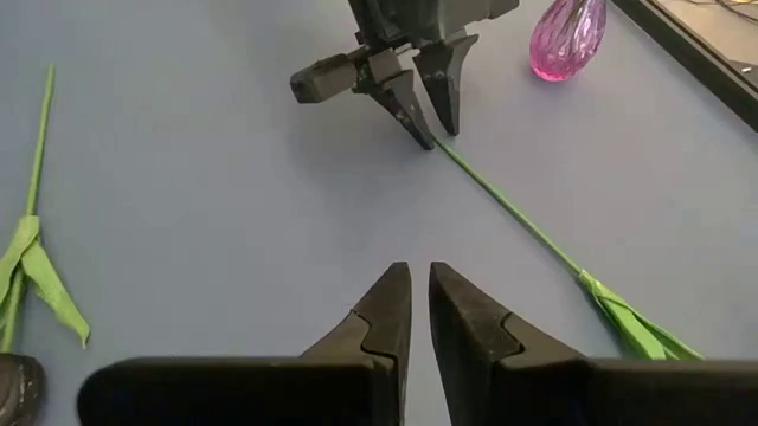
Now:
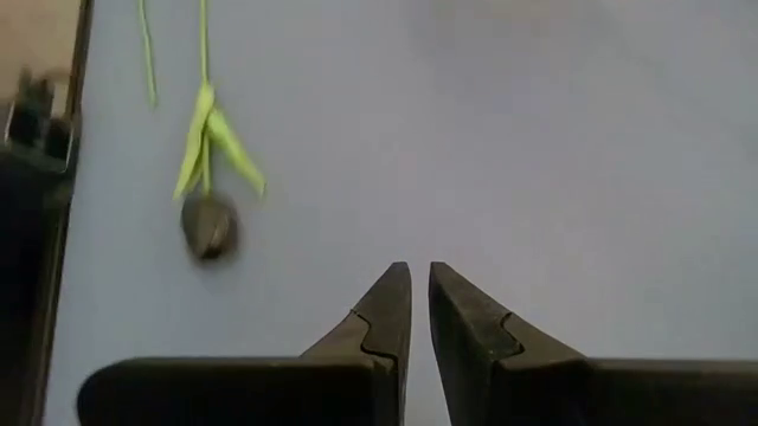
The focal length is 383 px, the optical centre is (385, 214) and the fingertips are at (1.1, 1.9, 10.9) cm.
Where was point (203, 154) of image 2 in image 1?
[10, 300]
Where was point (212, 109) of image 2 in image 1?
[32, 245]
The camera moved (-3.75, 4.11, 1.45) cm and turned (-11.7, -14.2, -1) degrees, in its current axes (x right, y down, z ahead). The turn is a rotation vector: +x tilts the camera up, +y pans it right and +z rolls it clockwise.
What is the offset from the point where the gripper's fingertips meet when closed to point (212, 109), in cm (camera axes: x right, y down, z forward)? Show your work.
In image 1: (32, 245)
Lens distortion: small
Without the rotation = (32, 245) rotated by (11.7, 14.2, 1) degrees = (176, 163)
Shift in y = 163 − 109 = 54 px
Pixels from centre = 163 − 214 = -51 px
Depth = (focal length × move down − pixels from centre × move ahead) / shift = (383 × 4.11 − (-51) × 1.45) / 54 = (1574.13 − (-73.95)) / 54 = 1648.08 / 54 = 30.5 cm
Right of the camera ≈ -13.8 cm
Down from the camera ≈ -8.5 cm
Offset = (right, down, depth) − fingertips = (-13.8, -8.5, 30.5) − (1.1, 1.9, 10.9) = (-14.9, -10.4, 19.6) cm
Would the fingertips close on that exact spot? no
